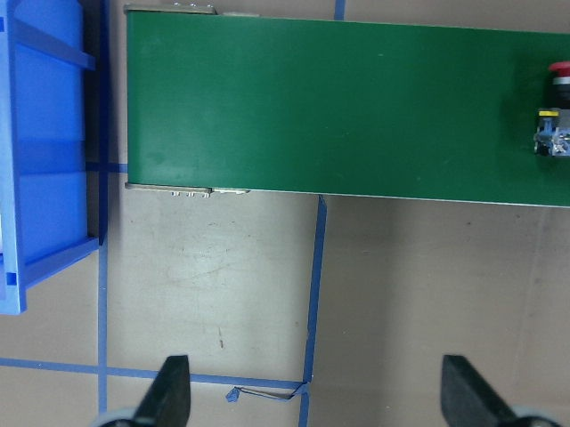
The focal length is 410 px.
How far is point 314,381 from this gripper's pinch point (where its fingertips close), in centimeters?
35.2

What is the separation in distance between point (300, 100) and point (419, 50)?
0.369 ft

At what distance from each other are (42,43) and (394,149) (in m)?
0.311

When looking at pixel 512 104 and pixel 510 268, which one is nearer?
pixel 512 104

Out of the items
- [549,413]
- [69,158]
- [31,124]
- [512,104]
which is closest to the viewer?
[31,124]

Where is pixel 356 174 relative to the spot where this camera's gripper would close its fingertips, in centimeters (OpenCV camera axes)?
(5.1, -9.4, 21.6)

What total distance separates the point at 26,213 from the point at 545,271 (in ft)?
1.713

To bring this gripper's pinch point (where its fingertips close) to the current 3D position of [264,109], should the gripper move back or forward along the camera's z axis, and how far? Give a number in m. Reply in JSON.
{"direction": "forward", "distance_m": 0.209}

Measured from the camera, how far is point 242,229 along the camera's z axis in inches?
18.00

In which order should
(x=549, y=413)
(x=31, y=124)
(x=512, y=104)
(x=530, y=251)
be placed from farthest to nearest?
(x=549, y=413) > (x=530, y=251) > (x=512, y=104) > (x=31, y=124)

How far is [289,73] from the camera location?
364 millimetres

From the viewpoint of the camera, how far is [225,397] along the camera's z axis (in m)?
0.487

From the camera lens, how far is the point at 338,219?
1.489ft

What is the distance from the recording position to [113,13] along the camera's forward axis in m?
0.424

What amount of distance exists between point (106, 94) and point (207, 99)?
0.140 metres

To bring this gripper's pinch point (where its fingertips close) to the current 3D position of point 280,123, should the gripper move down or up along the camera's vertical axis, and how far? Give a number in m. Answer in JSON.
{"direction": "up", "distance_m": 0.140}

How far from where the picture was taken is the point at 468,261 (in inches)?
18.08

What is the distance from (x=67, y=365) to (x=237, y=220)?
26.8 cm

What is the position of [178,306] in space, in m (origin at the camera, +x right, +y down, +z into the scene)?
(-0.124, 0.104, 0.472)

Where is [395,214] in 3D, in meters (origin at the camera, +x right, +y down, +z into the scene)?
(0.119, 0.000, 0.452)

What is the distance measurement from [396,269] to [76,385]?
0.400 metres

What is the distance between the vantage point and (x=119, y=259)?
18.29 inches

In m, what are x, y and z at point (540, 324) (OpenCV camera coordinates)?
(0.288, 0.125, 0.470)

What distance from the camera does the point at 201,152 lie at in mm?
375

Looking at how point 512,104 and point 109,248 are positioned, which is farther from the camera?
point 109,248

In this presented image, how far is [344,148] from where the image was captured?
1.224ft
